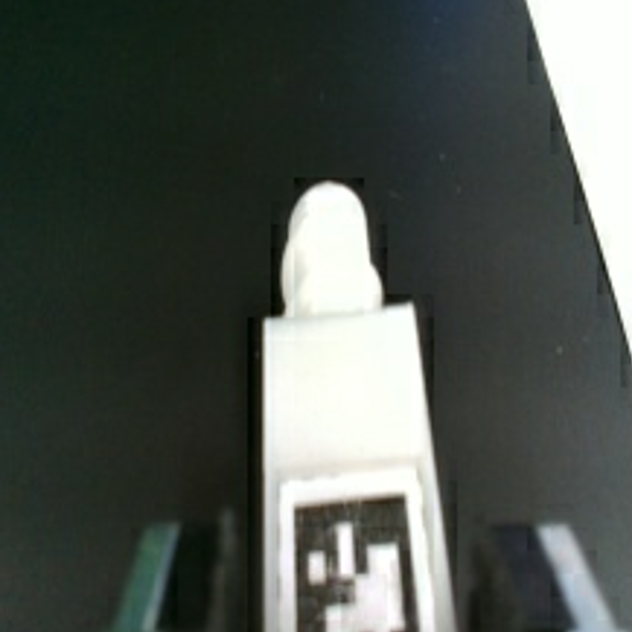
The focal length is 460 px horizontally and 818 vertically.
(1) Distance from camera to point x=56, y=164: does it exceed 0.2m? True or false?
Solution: false
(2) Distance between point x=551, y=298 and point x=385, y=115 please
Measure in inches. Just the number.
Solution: 2.4
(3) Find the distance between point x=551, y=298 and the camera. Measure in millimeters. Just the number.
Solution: 130
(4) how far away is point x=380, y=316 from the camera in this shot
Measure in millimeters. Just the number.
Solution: 93
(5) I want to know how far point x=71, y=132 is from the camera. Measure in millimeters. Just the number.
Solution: 154
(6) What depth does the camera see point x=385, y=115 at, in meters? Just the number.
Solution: 0.156
